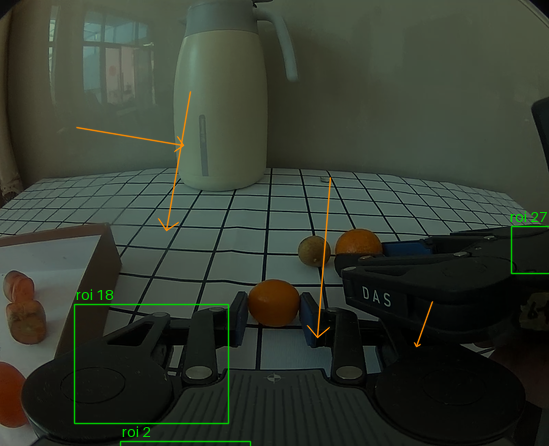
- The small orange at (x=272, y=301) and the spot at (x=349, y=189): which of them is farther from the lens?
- the spot at (x=349, y=189)
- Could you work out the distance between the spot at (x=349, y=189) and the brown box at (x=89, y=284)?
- 13.5 inches
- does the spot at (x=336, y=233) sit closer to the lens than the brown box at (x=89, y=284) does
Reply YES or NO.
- NO
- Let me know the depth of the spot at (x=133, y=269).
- 8.1 inches
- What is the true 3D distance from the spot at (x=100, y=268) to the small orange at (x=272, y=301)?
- 5.2 inches
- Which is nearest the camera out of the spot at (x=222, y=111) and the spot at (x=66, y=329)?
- the spot at (x=66, y=329)
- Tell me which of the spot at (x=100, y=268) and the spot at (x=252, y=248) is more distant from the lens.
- the spot at (x=252, y=248)
